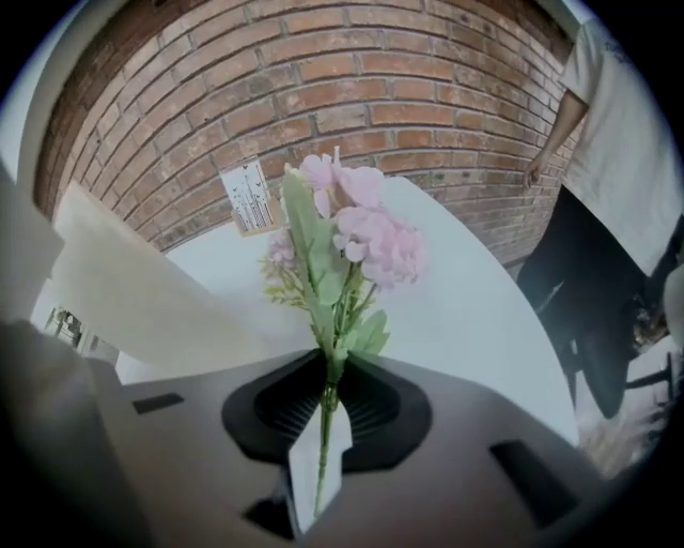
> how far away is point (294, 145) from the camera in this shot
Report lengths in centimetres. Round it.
29 cm
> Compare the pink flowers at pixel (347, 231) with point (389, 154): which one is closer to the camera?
The pink flowers at pixel (347, 231)
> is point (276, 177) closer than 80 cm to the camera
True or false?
True
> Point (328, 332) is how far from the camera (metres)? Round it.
0.10 m
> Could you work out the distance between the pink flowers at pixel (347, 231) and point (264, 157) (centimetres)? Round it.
37 cm
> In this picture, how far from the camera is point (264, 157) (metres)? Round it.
0.30 m
